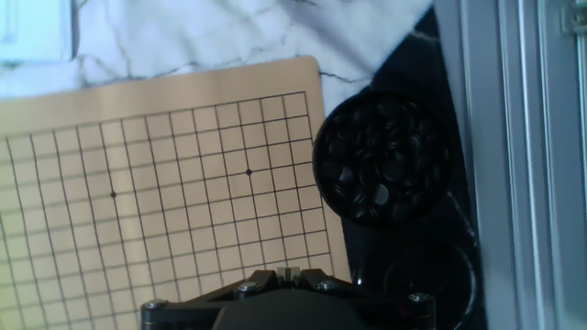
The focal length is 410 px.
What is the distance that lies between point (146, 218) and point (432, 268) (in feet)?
0.96

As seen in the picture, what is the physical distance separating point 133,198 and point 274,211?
5.53 inches

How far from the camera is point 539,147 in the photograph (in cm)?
42.8

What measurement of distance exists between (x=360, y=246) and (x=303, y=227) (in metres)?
0.06

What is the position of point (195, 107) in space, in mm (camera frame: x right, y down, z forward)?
(-99, -53, 409)

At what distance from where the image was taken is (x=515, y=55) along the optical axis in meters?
0.42

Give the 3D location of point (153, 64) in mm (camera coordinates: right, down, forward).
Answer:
(-138, -94, 403)

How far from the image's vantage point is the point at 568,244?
17.16 inches

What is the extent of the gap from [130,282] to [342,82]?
11.48 inches

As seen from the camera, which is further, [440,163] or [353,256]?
[353,256]

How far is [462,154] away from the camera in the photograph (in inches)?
16.56

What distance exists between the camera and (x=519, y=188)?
16.89 inches

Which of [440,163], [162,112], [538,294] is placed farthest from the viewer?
[538,294]

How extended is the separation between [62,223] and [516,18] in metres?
0.50

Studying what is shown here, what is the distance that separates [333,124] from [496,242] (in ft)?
0.71

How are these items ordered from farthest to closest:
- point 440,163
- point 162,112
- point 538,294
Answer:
point 538,294
point 162,112
point 440,163

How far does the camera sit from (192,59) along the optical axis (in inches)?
15.96

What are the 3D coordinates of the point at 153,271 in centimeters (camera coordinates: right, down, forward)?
(-14.3, 11.1, 41.8)

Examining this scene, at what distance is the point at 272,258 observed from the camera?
1.384 ft

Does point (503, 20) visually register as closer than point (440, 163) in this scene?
No

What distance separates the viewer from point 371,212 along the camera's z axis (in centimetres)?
38.2

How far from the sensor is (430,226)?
42.1 cm

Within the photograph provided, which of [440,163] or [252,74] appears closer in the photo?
[440,163]
